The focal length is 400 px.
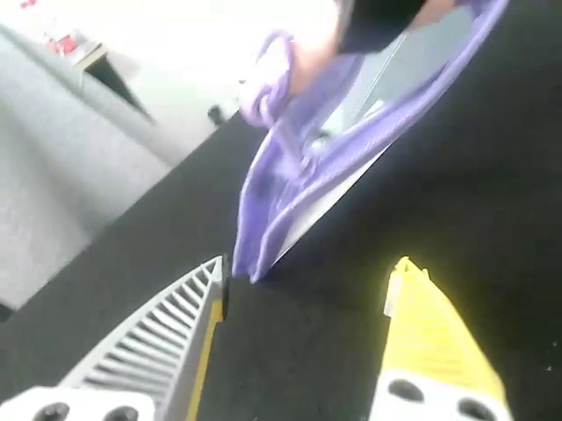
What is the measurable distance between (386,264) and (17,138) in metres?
0.519

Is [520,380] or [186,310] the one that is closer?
[186,310]

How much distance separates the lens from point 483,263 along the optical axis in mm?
261

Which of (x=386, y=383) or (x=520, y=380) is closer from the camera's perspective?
(x=386, y=383)

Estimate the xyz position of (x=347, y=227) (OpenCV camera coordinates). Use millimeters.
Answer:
(66, 19, 348)

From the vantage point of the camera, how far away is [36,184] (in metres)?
0.566

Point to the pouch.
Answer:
(351, 148)

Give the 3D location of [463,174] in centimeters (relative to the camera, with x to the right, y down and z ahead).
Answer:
(15.7, -2.6, 32.9)

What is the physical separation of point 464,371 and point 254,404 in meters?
0.213

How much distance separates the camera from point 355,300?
0.949ft

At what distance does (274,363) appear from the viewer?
11.14 inches

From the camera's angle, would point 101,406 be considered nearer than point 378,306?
Yes

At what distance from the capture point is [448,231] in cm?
29.4

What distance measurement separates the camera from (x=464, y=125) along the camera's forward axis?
37.0 centimetres

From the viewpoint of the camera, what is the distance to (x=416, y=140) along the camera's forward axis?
38.8cm

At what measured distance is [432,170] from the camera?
1.144 ft

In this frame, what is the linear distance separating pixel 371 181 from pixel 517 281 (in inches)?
6.34

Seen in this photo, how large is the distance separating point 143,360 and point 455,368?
6.6cm
